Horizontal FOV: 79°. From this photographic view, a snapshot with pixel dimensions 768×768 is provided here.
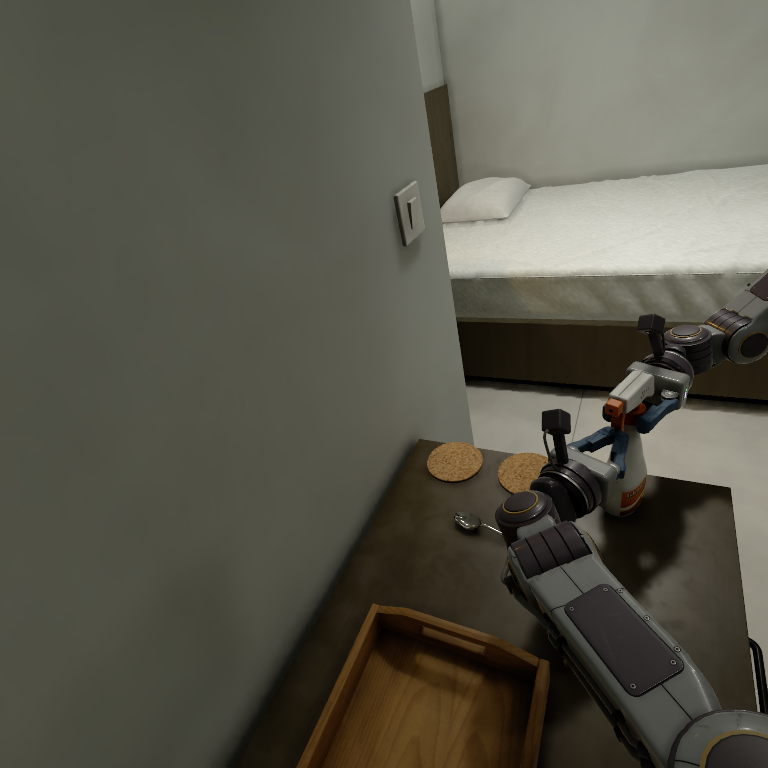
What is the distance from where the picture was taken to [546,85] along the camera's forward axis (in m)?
2.486

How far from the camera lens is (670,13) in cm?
212.8

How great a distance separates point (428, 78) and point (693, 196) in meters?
1.463

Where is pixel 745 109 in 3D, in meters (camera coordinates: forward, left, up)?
(2.209, -1.717, 1.304)

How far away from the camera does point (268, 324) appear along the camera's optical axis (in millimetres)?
529

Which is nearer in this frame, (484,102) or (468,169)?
(484,102)

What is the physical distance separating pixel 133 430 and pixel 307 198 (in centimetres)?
34.0

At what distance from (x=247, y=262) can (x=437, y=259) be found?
1.747ft

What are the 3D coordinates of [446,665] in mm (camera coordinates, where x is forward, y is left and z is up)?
(558, -75, -338)

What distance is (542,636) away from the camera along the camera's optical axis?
1.871 feet

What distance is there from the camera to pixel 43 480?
33.7 centimetres

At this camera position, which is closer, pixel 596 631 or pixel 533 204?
pixel 596 631

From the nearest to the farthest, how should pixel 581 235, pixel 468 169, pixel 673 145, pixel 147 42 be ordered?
pixel 147 42, pixel 581 235, pixel 673 145, pixel 468 169

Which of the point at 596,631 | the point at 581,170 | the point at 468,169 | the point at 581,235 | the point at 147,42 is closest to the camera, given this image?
the point at 596,631

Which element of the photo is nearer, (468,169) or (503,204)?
(503,204)

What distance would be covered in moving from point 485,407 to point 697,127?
178.0cm

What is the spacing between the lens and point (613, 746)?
0.471 m

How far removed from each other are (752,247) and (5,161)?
2017 millimetres

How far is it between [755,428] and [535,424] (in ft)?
2.529

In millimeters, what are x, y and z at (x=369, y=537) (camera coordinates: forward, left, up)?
(747, 23, -247)

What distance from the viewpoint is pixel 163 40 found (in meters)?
0.388

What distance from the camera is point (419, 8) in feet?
7.688

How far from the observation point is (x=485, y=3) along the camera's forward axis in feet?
7.853
